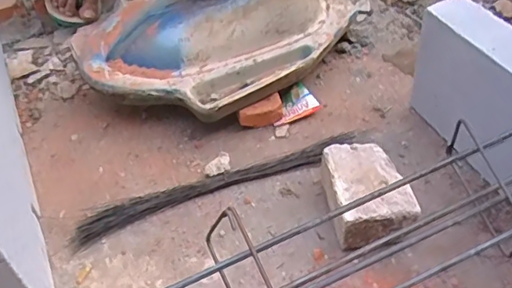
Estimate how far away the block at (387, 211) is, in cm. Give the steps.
Edge pixels: (334, 144), (375, 240)
Physical size ≈ 14.8 cm
Size in pixels = sqrt((375 - 334)^2 + (240 - 144)^2) = 104 px
Focal length ≈ 520 px
Depth = focal length * physical size / size in pixels = 520 * 14.8 / 104 = 74.0 cm
